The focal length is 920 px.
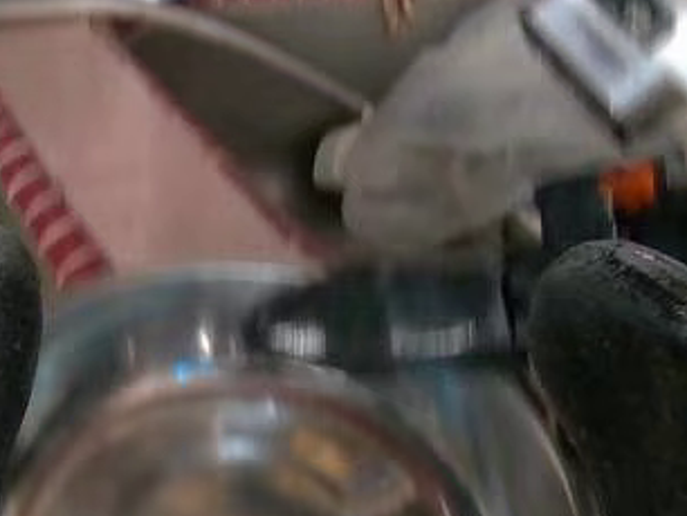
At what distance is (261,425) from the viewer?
0.787 ft

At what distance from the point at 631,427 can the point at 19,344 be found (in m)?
0.061

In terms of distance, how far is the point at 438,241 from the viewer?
1.849ft

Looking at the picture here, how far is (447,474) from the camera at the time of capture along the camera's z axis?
9.38 inches

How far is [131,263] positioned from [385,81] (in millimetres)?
392

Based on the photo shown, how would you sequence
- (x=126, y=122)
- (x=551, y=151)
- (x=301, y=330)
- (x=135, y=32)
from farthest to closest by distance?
(x=551, y=151)
(x=135, y=32)
(x=126, y=122)
(x=301, y=330)

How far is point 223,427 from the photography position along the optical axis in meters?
0.239

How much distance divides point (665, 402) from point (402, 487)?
0.526ft

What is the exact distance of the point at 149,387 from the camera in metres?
0.241

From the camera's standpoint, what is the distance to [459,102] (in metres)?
0.591

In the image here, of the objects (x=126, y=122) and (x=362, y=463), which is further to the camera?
(x=126, y=122)

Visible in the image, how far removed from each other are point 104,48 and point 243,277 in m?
0.247

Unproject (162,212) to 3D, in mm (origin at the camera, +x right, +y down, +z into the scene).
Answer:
(-67, -17, 328)

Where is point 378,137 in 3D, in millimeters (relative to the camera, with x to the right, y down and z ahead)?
(21, -78, 589)

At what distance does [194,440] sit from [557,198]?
11.0 centimetres

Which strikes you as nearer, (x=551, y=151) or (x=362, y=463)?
(x=362, y=463)

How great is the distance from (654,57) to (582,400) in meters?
0.132

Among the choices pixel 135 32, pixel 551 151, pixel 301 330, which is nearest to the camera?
pixel 301 330

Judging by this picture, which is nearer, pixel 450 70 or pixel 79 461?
pixel 79 461

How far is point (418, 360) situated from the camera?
0.711 ft

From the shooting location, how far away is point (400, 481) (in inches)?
9.33

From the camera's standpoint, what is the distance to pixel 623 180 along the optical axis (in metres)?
0.220

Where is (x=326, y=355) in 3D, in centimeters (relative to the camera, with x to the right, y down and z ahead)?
(-0.5, 2.4, 22.5)
